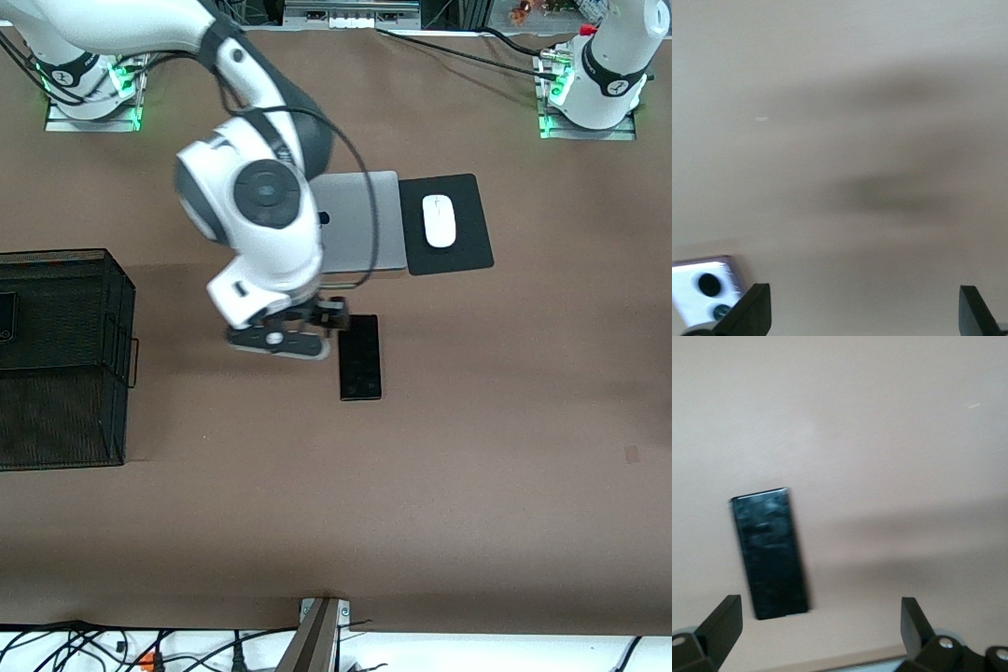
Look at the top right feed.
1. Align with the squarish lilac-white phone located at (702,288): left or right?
left
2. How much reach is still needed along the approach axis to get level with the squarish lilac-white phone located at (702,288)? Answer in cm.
16.1
